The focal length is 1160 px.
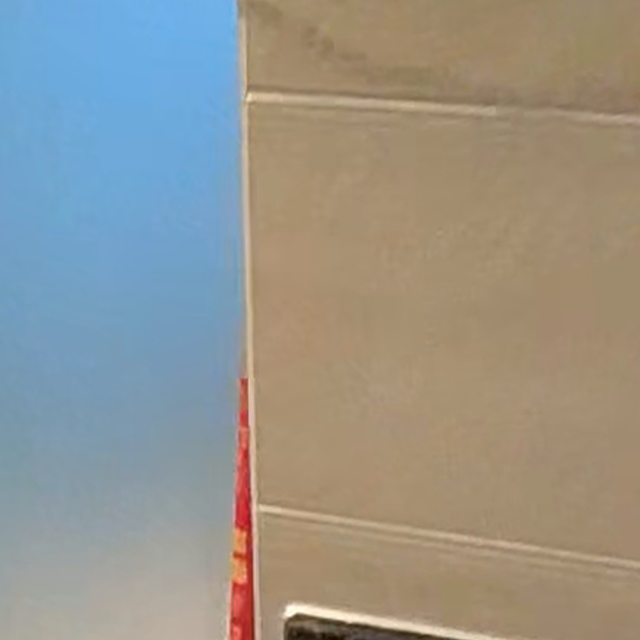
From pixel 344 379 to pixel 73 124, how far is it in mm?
251

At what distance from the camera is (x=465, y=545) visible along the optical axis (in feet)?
2.60

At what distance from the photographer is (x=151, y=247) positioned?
874 mm

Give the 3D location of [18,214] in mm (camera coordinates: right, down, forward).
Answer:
(-227, -80, 855)

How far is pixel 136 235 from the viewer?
2.832ft

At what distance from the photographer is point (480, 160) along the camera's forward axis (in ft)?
2.18

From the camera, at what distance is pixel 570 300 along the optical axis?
28.43 inches

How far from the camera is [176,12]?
2.102 feet

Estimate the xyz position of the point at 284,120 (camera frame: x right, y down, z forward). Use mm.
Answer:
(-21, -116, 670)

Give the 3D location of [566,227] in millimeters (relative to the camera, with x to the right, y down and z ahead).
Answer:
(143, -54, 685)

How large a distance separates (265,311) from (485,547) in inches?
8.57

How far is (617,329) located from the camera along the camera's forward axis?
731mm

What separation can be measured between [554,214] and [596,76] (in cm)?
9.4

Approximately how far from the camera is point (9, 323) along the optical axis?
3.097 ft

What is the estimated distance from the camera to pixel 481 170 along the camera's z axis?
66.9 cm

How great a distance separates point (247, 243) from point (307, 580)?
25.0 cm
